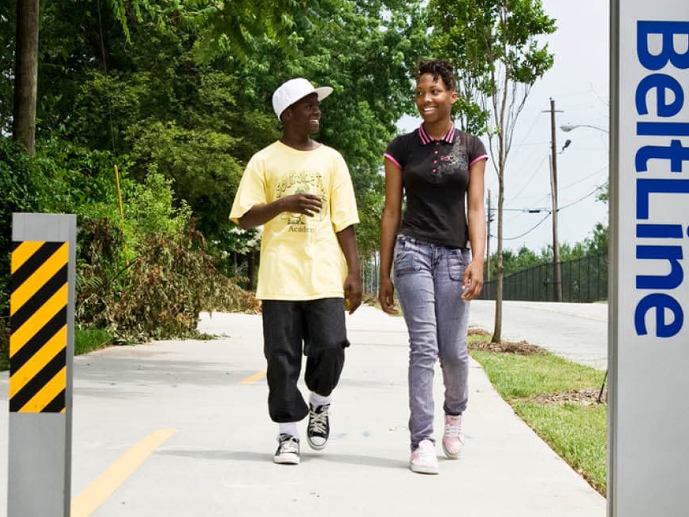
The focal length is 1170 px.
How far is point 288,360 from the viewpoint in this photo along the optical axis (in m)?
6.24

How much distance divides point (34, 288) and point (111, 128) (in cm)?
2689

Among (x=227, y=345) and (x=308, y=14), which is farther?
(x=227, y=345)

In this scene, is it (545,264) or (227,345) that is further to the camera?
(545,264)

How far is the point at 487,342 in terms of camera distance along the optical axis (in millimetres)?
18191

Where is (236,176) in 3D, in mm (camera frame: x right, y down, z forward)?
(-2838, -2151, 30706)

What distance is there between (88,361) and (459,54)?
7.98 meters

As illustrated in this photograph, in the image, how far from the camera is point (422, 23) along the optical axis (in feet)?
114

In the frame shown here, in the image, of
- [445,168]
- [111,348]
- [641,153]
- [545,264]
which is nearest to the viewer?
[641,153]

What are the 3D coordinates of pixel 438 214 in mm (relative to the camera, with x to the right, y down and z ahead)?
(492, -231, 6126)

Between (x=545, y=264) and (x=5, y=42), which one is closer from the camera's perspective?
(x=5, y=42)

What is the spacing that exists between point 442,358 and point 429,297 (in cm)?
38

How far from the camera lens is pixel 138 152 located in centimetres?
3022

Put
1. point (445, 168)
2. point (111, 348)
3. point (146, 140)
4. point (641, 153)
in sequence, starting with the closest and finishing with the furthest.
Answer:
1. point (641, 153)
2. point (445, 168)
3. point (111, 348)
4. point (146, 140)

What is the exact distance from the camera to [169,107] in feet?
104

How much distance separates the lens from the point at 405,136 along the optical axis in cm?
629

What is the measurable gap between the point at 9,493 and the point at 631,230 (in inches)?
95.8

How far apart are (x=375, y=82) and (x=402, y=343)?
18.8 metres

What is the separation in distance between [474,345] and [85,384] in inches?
345

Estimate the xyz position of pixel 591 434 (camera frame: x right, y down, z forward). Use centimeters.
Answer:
(165, 117, 789)

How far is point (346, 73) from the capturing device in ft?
113

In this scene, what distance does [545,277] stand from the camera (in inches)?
3077

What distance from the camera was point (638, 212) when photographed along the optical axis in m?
4.29
